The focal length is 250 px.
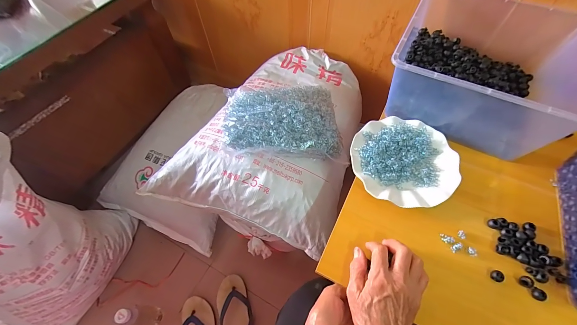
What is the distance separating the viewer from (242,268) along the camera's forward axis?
0.841 metres

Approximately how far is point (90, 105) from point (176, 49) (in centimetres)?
40.3

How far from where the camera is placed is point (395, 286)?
0.321 metres

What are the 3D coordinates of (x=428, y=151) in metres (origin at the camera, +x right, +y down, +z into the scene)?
(0.259, -0.021, 0.466)

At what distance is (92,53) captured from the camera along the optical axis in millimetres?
810

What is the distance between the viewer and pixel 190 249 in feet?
2.840

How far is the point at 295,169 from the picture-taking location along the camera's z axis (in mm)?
553

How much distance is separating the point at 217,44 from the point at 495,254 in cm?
108.5

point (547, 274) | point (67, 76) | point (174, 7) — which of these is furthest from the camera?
point (174, 7)

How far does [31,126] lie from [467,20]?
1.133 m

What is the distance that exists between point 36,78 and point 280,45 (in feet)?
2.524

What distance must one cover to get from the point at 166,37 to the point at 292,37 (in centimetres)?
54.9

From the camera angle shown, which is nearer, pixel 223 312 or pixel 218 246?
pixel 223 312

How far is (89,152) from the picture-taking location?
1.003 metres

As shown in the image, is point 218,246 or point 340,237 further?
point 218,246

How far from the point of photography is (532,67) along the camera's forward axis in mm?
542

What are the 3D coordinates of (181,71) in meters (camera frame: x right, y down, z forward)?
(-0.482, -0.413, 1.145)

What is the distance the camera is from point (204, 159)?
0.571 meters

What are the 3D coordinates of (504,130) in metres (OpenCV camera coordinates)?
(0.371, -0.055, 0.434)

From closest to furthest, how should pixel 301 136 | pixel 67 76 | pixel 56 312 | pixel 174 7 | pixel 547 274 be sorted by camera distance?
1. pixel 547 274
2. pixel 301 136
3. pixel 56 312
4. pixel 67 76
5. pixel 174 7

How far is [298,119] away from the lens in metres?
0.562

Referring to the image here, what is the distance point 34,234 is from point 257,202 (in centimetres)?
47.2

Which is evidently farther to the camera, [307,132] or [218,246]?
[218,246]
